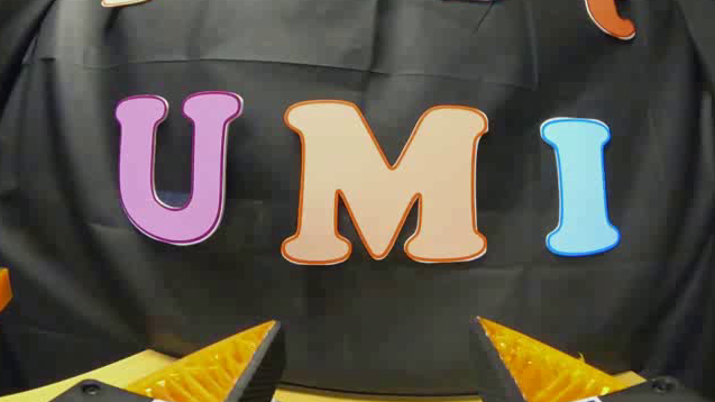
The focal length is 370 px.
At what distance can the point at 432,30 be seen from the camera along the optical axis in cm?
65.9

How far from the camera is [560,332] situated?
1.905ft

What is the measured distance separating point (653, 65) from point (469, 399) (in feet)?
3.306

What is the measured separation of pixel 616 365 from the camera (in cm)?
56.0

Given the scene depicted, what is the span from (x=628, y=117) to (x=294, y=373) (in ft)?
3.106

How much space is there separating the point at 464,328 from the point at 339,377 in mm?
265

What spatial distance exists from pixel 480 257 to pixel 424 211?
0.471 feet

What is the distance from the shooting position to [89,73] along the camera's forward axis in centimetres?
58.9

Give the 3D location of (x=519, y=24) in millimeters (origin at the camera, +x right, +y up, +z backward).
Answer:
(363, 449, -658)

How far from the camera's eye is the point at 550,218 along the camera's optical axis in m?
0.618

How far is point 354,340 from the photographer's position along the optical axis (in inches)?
24.67

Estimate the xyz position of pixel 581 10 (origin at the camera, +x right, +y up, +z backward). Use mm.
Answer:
(568, 539, -656)

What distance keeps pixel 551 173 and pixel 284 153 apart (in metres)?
0.513

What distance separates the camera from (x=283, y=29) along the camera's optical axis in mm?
655

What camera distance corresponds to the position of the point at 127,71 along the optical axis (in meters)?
0.620

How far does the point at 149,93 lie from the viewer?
62.8 centimetres

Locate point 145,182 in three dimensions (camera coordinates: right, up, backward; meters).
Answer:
(-0.419, 0.032, -0.618)

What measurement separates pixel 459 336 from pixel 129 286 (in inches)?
26.37
